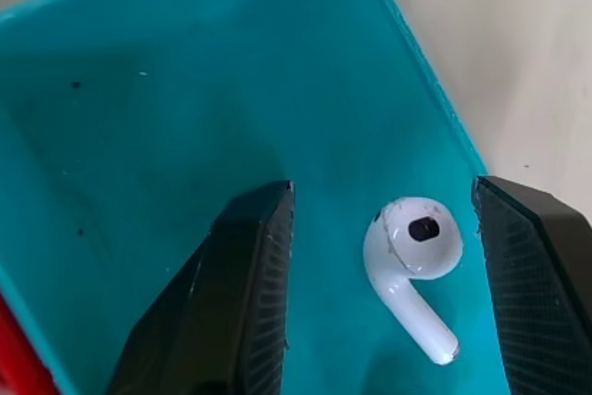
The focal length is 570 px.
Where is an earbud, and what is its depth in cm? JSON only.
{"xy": [414, 241], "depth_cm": 10.1}
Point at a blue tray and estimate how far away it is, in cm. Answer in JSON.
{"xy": [87, 123], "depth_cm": 10.3}
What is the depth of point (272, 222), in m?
0.081
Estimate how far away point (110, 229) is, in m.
0.101
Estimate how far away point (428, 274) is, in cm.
10.2
